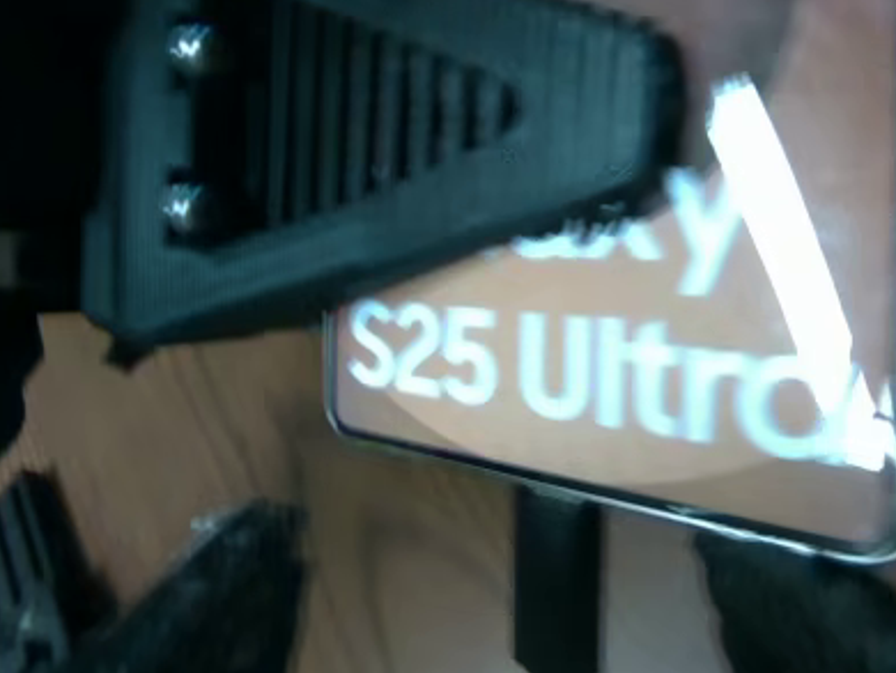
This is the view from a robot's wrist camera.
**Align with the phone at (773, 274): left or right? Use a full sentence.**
The side of the gripper that the phone at (773, 274) is on is the right.

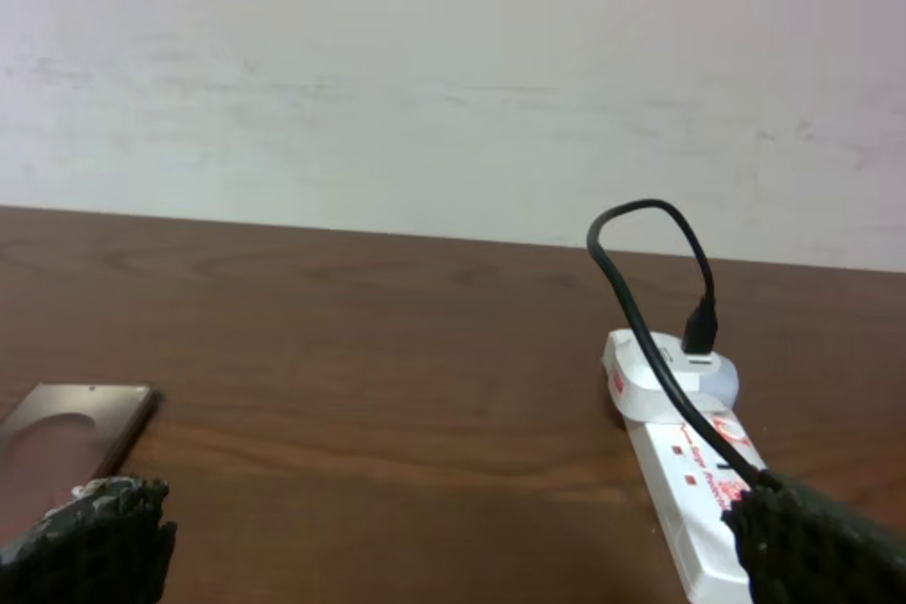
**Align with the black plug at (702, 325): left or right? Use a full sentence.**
The side of the gripper that the black plug at (702, 325) is on is the right.

